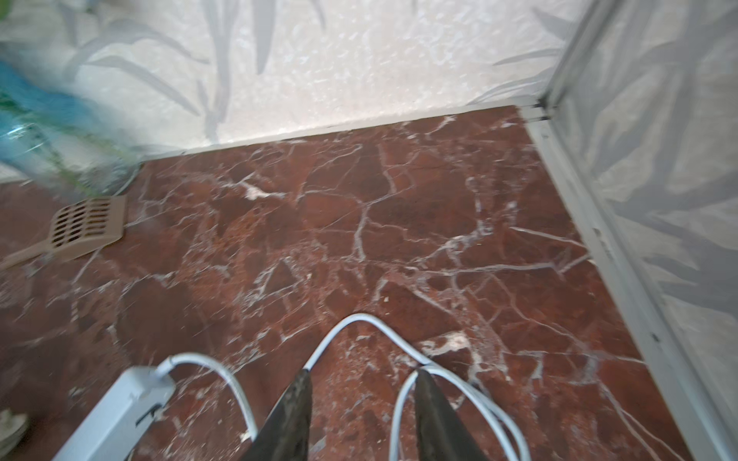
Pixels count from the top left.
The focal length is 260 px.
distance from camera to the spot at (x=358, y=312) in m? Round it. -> 0.31 metres
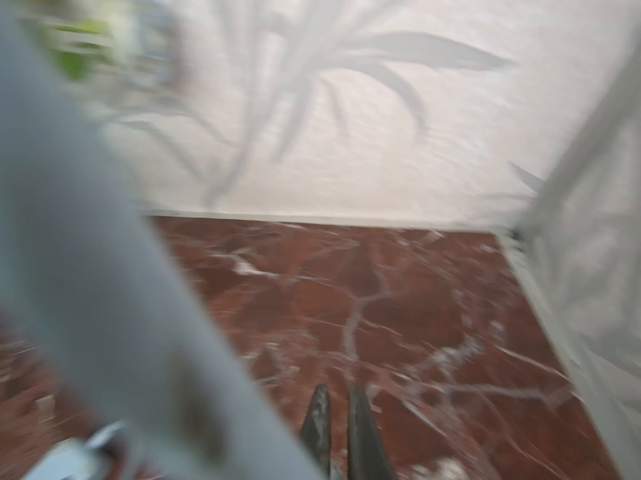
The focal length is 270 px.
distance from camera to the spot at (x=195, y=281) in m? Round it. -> 0.41 metres
